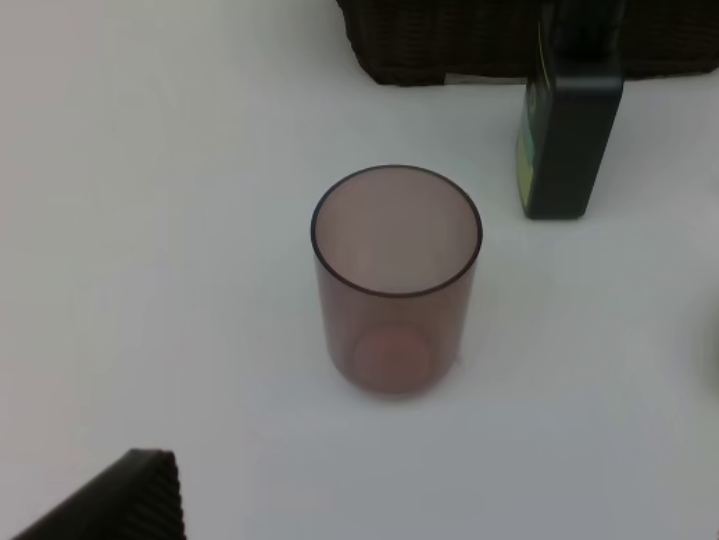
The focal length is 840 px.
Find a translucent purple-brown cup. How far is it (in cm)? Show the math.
Location: (396, 278)
Edges: (316, 263), (469, 297)
Size in the image = √((469 - 316)² + (297 - 263)²) = 157 px
True size ≈ 7.0 cm
Distance = focal length · true size / size in the image = 840 · 7.0 / 157 = 37.5 cm
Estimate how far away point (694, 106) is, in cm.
58.3
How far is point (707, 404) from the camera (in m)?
0.430
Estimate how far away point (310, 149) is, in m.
0.542
